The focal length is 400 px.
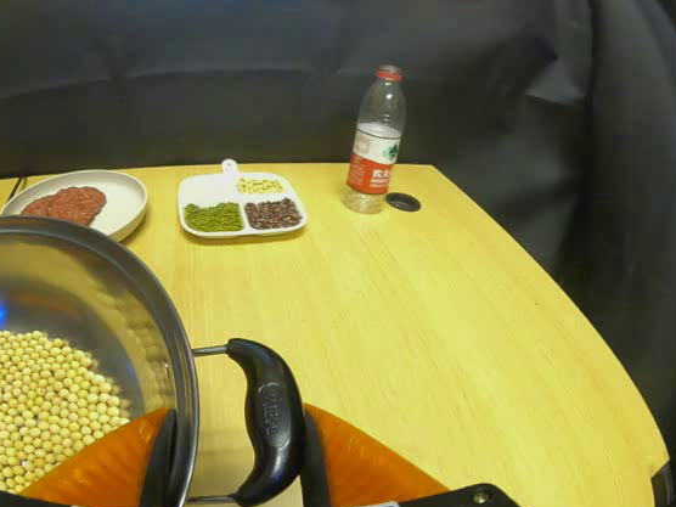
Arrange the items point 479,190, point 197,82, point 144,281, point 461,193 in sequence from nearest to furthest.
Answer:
point 144,281
point 197,82
point 461,193
point 479,190

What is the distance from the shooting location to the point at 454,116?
0.690m

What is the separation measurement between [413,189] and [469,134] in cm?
21.0

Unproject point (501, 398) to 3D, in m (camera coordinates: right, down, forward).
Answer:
(0.163, 0.148, 0.325)

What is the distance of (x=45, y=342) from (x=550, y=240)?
2.989 ft

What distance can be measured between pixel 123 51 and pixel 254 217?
359 mm

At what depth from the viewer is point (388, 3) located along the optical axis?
523mm

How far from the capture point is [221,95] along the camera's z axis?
21.72 inches

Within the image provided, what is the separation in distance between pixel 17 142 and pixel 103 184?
206 mm

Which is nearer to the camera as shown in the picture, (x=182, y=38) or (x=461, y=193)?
(x=182, y=38)

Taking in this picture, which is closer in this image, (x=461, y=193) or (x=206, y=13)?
(x=206, y=13)

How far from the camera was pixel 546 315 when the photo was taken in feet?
1.436

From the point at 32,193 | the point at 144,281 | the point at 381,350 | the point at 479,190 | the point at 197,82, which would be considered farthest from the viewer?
the point at 479,190

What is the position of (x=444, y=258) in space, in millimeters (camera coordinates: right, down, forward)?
(140, 7, 499)

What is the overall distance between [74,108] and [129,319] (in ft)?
1.704

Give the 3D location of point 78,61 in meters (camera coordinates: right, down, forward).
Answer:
(-0.367, -0.341, 0.428)

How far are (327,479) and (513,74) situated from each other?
81.3 centimetres

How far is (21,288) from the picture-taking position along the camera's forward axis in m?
0.186

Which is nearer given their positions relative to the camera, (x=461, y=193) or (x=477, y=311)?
(x=477, y=311)

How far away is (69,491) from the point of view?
0.211ft

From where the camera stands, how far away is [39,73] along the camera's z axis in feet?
1.345

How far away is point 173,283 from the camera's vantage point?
0.378 metres

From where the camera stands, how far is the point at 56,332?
189mm
